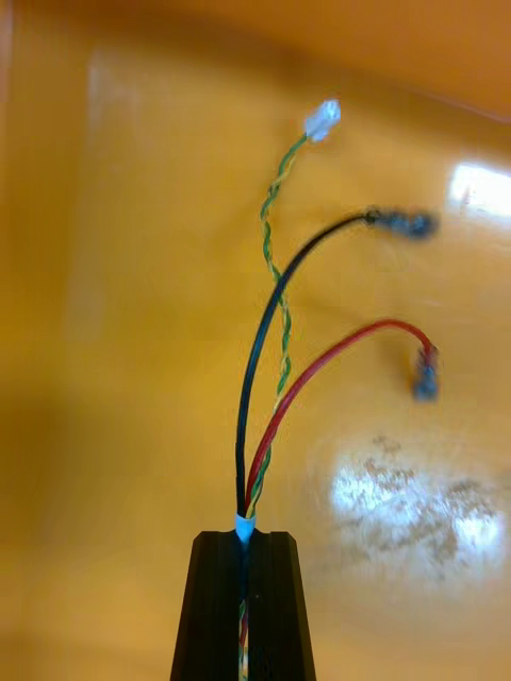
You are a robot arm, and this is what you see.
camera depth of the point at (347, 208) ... 112 millimetres
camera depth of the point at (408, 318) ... 123 millimetres
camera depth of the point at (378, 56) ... 99 millimetres
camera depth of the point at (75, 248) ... 114 millimetres
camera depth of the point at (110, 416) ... 133 millimetres
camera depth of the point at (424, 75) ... 101 millimetres
